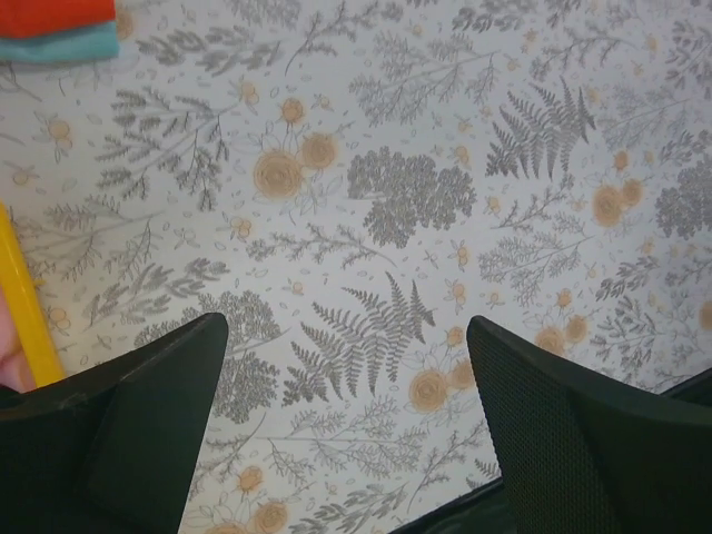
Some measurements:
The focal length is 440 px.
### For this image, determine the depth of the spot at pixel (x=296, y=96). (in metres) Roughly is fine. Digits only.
0.36

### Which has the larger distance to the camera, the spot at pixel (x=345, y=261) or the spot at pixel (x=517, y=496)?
spot at pixel (x=345, y=261)

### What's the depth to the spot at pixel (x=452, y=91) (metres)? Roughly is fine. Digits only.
0.41

